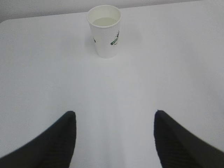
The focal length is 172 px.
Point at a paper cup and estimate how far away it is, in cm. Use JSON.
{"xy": [104, 30], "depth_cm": 39.3}
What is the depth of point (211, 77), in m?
0.424
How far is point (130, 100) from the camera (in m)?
0.392
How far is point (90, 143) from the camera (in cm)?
33.7
